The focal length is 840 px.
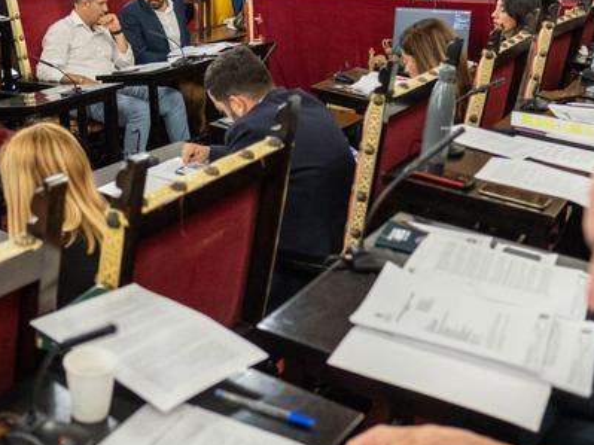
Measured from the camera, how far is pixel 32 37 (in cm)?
424

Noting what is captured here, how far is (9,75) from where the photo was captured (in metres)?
4.78

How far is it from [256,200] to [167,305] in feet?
1.43

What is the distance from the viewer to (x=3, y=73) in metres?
4.90

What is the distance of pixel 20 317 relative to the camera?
45.8 inches

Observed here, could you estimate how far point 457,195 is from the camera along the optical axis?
6.77ft

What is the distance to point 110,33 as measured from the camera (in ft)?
14.8

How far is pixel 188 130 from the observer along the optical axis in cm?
462

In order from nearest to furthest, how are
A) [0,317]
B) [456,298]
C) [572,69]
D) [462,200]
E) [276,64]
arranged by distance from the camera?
[0,317] → [456,298] → [462,200] → [572,69] → [276,64]

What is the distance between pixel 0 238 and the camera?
6.41 ft

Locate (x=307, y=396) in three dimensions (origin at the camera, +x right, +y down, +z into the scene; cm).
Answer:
(1, 25, 120)

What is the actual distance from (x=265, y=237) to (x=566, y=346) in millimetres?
667

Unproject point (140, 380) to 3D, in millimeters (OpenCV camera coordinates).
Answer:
(-215, 216, 1151)

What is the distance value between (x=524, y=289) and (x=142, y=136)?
10.3ft

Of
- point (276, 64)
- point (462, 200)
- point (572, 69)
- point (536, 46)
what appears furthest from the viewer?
point (276, 64)

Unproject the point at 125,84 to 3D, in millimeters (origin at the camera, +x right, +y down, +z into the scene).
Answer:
(-834, -673, 4021)

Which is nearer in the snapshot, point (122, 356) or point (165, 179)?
point (122, 356)

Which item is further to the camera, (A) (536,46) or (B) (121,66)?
(B) (121,66)

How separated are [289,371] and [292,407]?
0.32 metres

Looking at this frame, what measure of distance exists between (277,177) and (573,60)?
9.93ft

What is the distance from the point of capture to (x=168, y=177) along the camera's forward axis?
239cm

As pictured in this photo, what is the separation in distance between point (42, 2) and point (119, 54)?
0.48 meters

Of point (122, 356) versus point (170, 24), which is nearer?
point (122, 356)
